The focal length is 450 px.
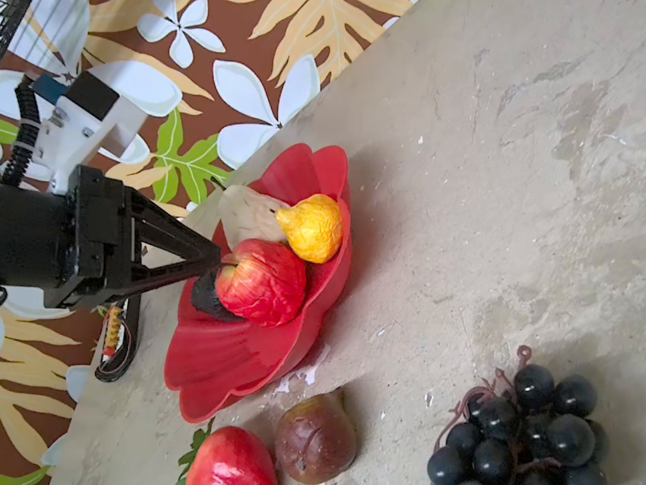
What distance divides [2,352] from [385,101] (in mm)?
717

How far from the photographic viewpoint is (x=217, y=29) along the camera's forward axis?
64.1cm

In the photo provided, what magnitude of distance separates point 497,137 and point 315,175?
17.9cm

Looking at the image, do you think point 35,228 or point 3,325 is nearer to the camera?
point 35,228

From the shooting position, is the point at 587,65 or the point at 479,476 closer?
the point at 479,476

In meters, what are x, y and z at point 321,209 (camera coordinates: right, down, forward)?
(0.002, -0.024, 0.394)

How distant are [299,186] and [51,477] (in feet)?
2.06

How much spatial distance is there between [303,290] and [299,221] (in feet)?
0.19

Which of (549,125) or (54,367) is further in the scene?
(54,367)

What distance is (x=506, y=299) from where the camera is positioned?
25.7 cm

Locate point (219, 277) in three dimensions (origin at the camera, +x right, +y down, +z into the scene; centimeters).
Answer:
(-8.2, 3.0, 39.9)

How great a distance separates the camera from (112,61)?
27.13 inches

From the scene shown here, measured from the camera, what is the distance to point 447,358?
10.61 inches

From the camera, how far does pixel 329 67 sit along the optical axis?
0.66 meters

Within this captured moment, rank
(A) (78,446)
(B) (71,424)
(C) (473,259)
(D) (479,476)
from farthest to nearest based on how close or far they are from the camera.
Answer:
(B) (71,424), (A) (78,446), (C) (473,259), (D) (479,476)

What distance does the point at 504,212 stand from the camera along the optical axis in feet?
0.95

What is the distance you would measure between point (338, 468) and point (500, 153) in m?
0.23

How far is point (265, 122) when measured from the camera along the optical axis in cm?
73.2

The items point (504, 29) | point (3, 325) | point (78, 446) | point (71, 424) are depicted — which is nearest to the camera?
point (504, 29)

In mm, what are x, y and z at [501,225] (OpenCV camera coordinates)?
(119, -11, 287)

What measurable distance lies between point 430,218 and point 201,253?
178 millimetres

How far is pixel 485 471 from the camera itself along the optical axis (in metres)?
0.17

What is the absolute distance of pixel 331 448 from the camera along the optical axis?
26.8 centimetres
